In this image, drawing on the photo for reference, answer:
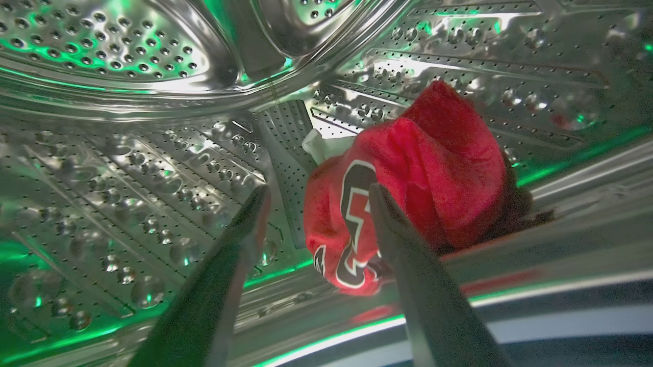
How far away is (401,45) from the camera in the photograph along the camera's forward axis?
0.954 ft

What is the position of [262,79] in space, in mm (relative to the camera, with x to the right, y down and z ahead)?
(-82, -129, 332)

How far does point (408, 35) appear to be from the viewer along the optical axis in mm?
284

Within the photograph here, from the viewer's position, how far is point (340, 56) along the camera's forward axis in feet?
1.080

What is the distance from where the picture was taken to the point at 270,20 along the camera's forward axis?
280 mm

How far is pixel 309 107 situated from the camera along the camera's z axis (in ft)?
1.077

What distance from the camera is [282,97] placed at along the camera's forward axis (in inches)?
13.10

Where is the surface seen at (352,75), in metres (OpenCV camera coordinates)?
(0.036, -0.132, 0.326)

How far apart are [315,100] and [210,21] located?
14.4cm

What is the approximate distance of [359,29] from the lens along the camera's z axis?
1.016 feet

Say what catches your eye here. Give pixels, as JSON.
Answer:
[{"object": "drum", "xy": [127, 168]}, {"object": "lettered garment", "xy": [407, 173]}]

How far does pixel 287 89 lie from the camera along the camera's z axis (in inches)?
13.17
